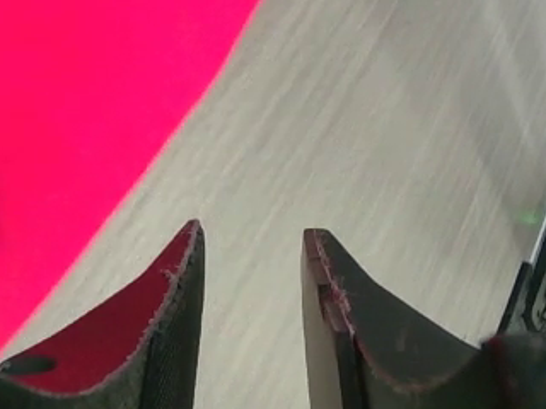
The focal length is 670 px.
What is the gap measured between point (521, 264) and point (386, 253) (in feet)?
0.734

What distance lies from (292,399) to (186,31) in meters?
0.192

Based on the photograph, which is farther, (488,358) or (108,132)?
(108,132)

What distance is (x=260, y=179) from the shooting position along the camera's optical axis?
29.5cm

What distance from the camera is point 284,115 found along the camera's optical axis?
0.993 ft

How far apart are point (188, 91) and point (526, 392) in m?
0.202

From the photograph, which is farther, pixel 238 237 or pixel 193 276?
pixel 238 237

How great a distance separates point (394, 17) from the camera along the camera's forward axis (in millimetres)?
366

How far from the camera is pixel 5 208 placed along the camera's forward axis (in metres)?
0.183

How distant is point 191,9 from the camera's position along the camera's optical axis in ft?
0.724

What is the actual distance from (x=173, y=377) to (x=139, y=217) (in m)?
0.161

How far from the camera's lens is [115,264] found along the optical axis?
24.0 centimetres

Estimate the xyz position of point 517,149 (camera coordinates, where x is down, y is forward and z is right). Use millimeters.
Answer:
(-44, 528, 194)

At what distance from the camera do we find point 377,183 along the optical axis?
371mm

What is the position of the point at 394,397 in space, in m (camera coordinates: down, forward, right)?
(0.014, 0.049, 0.009)

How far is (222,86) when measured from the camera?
27.1cm

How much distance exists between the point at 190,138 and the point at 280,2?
0.079 metres

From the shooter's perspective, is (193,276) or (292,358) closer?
(193,276)

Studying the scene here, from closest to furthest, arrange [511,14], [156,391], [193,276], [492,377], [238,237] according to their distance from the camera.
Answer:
[492,377]
[156,391]
[193,276]
[238,237]
[511,14]

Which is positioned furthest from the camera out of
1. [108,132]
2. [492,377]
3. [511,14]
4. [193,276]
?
[511,14]

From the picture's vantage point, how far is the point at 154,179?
0.818 ft

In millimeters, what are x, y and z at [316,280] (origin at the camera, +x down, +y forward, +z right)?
(12, 110, 7)

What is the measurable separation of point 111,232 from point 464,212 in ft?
0.964
